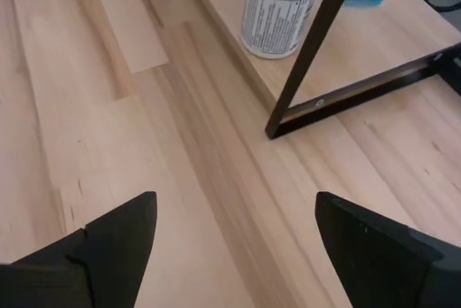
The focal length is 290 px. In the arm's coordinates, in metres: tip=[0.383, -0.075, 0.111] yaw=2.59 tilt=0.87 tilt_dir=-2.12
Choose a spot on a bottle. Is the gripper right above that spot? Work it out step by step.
Bottle: at (276, 11)
Where the gripper would land: (226, 255)
Offset right in the picture: about 0.035 m
Offset up in the picture: about 0.148 m
Picture right, in the arm's axes = (cos(yaw), sin(yaw)) = (cos(2.59), sin(2.59)) = (-0.852, 0.524)
Picture up, in the arm's axes = (-sin(yaw), cos(yaw)) = (-0.524, -0.852)
Move = offset right * picture right + offset up * picture up = 0.035 * (-0.852, 0.524) + 0.148 * (-0.524, -0.852) = (-0.107, -0.108) m
Target = tip + move = (0.383, -0.075) + (-0.107, -0.108) = (0.276, -0.183) m
Length of the move = sqrt((-0.107)^2 + (-0.108)^2) = 0.152 m
Lined up (within 0.02 m)? 0.152 >= 0.02, so no
